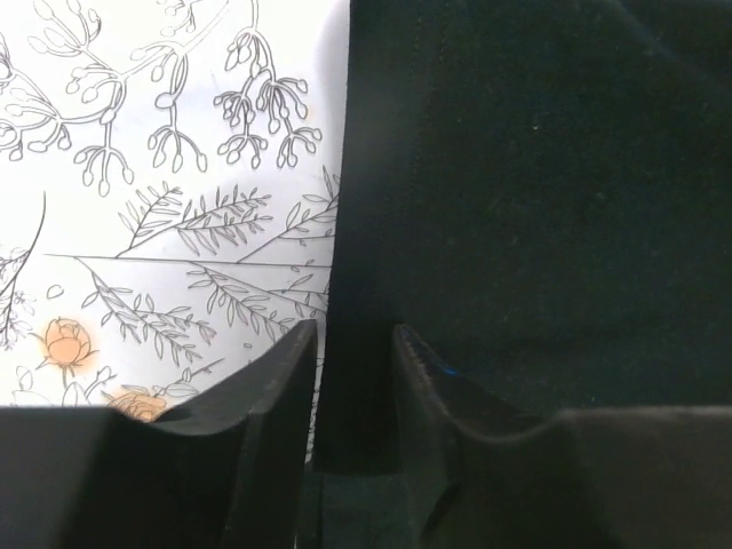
the black cloth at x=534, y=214 side-to-side offset from the fingertips: right 54 millimetres
the black cloth approach depth from fingertips: 19 millimetres
